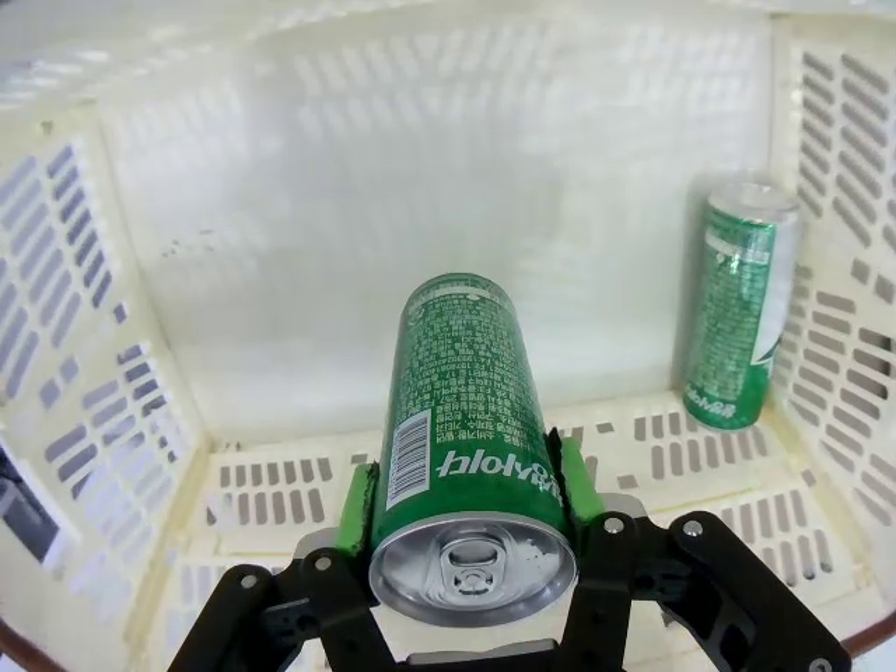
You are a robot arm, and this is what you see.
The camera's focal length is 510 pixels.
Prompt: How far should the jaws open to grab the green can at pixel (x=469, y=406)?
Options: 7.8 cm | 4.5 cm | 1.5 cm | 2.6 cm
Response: 4.5 cm

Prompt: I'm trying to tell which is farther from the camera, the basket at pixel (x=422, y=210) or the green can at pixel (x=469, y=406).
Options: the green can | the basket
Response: the basket

